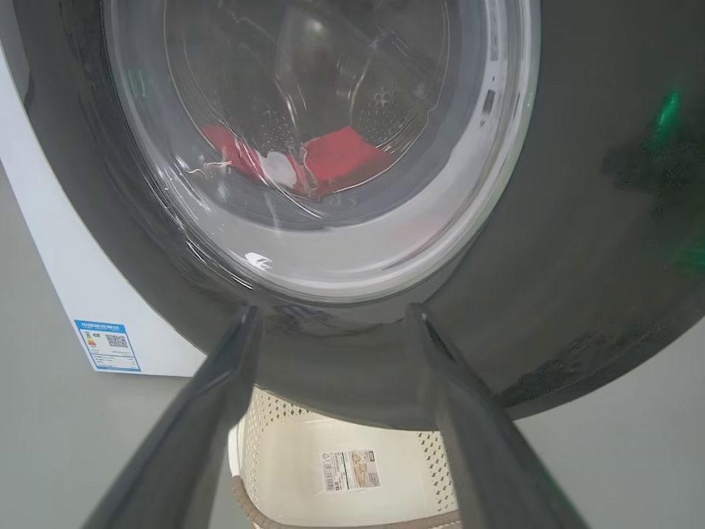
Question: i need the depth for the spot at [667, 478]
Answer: about 0.585 m

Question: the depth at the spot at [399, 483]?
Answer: about 0.506 m

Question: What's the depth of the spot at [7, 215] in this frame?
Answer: about 0.868 m

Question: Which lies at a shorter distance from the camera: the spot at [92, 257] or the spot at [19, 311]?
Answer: the spot at [92, 257]

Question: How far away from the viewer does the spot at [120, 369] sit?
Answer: about 0.545 m

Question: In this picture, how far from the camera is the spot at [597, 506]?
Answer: about 0.532 m

